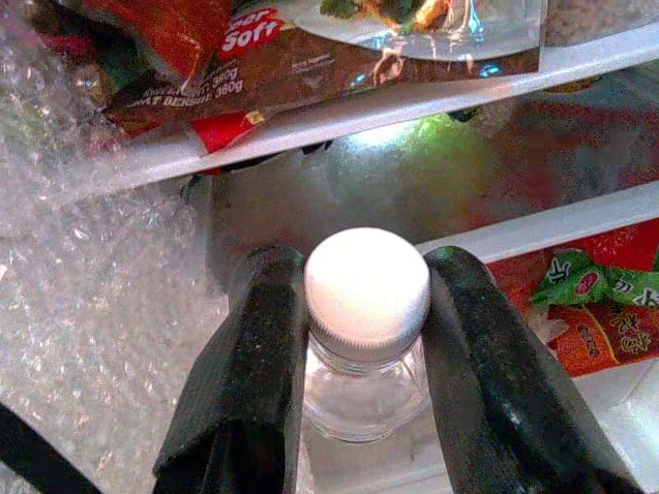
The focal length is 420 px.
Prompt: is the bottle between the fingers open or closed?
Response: it's closed, with its lid on.

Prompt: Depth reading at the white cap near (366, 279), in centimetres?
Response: 8.9cm

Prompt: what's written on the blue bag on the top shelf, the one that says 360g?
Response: that bag is brown, not blue; it has "soft" on it too.

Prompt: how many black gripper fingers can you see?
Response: there are two black gripper fingers.

